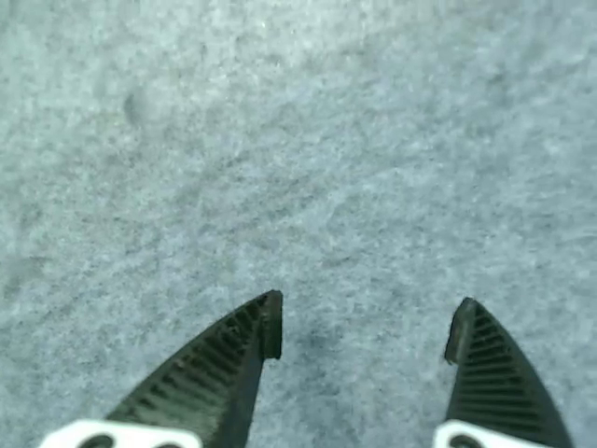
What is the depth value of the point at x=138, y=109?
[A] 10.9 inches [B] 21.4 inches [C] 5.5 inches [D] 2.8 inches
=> C
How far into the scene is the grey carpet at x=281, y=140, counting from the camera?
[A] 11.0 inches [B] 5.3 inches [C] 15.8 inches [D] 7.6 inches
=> B
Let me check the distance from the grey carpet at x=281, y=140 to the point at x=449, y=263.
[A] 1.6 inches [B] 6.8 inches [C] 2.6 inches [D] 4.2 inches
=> C
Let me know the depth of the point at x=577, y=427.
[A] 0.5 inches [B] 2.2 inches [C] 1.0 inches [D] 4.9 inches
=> D
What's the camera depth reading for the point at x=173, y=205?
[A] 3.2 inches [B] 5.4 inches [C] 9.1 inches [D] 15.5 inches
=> B
